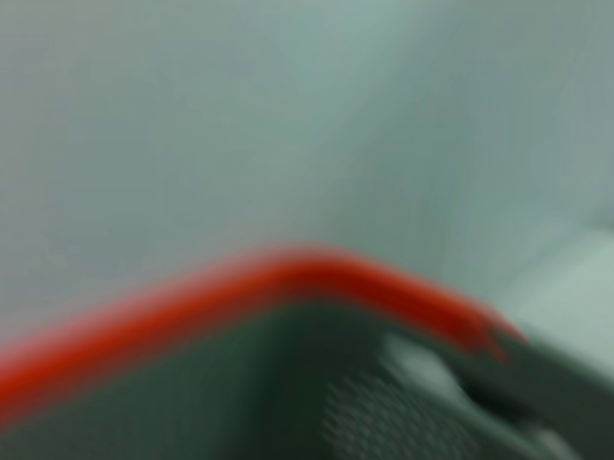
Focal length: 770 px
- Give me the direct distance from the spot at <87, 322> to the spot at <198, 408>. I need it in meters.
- around 0.09 metres
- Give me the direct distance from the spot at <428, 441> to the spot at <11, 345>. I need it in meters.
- around 0.23 metres
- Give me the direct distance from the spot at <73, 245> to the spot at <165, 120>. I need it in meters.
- around 0.07 metres
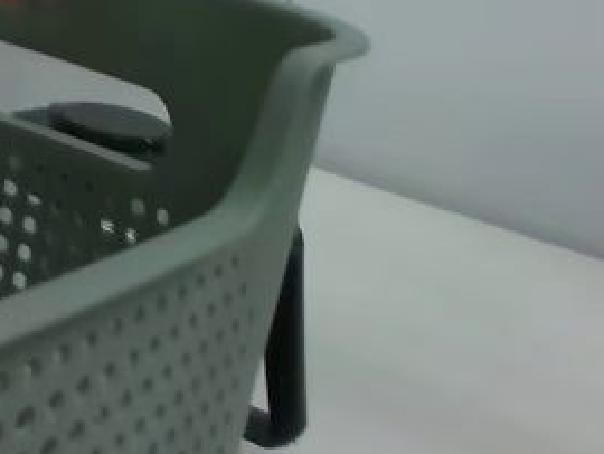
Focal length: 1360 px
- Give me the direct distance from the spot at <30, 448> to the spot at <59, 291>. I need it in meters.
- around 0.03 metres
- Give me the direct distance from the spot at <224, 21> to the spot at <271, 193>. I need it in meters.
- around 0.10 metres
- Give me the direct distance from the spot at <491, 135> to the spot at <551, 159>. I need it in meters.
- around 0.04 metres
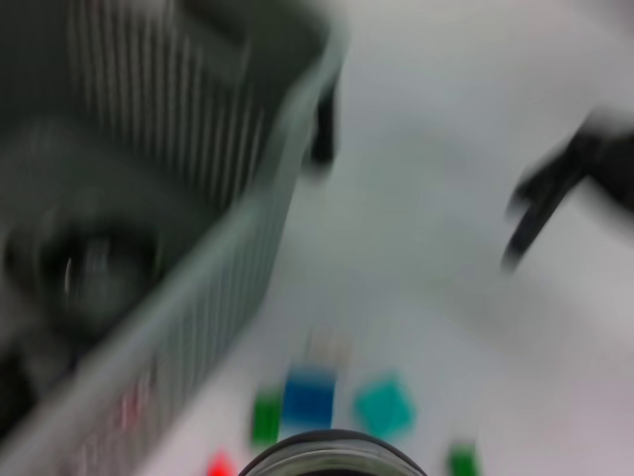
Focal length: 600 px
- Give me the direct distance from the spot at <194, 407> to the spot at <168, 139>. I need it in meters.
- around 0.19 metres
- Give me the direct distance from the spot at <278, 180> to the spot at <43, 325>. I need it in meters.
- around 0.19 metres
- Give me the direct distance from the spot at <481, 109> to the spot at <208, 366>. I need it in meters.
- around 0.36 metres
